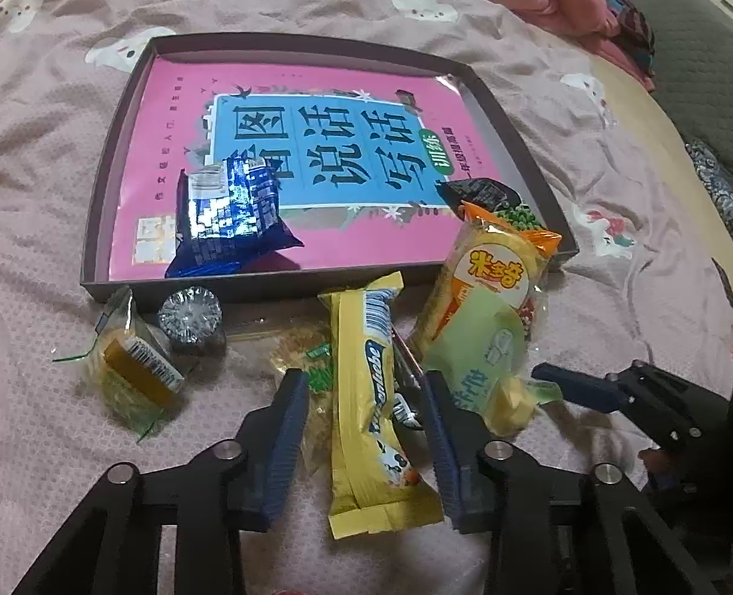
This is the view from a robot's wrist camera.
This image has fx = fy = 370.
distance camera point (446, 65)
=> About 30.7 cm from the camera.
how far away is point (106, 420) from the camera in this shot
=> It's roughly 13.1 cm from the lens.
How far back from the lens is point (527, 48)?
=> Roughly 44.2 cm from the viewpoint.
How far is point (389, 423) from where the picture was taken?
=> Its depth is about 12.9 cm.
Point (530, 174) to point (486, 124), how far?
=> Best guess: 7.1 cm.
Work out how far point (486, 124) is from the camera's viewpoint.
=> The depth is 30.2 cm.
